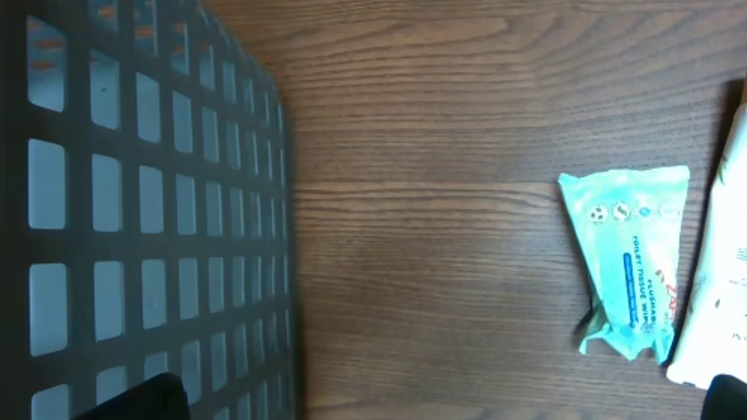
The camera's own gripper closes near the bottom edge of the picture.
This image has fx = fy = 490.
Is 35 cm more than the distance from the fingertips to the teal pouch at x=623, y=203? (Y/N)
Y

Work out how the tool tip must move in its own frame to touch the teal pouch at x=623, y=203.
12.3 cm to the right, 5.4 cm down, 22.4 cm forward

